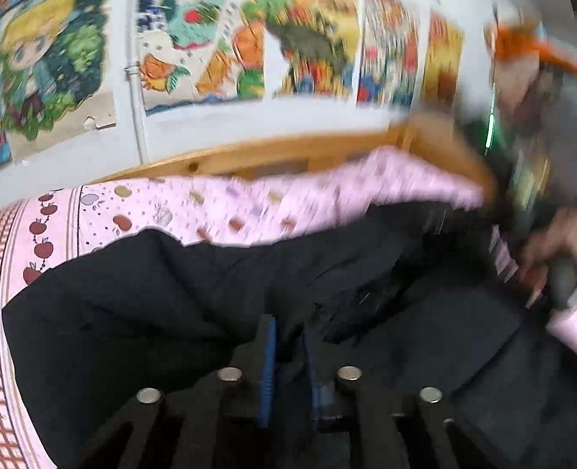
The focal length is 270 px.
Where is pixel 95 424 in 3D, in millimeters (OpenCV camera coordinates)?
(-98, 92, 80)

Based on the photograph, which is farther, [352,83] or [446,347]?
[352,83]

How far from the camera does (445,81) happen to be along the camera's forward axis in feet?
2.56

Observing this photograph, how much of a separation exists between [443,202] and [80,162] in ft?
2.18

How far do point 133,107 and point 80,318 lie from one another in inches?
18.20

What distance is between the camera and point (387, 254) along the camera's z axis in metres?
0.24

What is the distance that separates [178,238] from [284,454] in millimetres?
211

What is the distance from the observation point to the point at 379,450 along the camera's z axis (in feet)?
0.14

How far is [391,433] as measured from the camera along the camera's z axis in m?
0.05

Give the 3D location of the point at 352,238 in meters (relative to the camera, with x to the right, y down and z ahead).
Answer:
(0.063, 0.004, 0.255)

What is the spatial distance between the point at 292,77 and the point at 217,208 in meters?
0.43

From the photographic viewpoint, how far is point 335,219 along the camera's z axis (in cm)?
35.5

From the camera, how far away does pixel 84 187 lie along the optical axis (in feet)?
0.73

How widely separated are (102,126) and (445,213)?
0.62 metres

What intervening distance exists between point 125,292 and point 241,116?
0.50 metres

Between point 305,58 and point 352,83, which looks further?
point 352,83

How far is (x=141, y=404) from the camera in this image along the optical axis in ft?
0.17

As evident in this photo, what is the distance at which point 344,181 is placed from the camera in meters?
0.43

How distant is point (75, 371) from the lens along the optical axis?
0.301ft

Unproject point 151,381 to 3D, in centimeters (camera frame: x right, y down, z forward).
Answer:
(-7.6, 7.9, 11.5)

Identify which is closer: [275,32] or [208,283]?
[208,283]

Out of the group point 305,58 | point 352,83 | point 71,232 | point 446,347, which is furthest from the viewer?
point 352,83

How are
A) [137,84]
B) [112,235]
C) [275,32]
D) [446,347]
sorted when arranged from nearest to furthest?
[446,347]
[112,235]
[137,84]
[275,32]
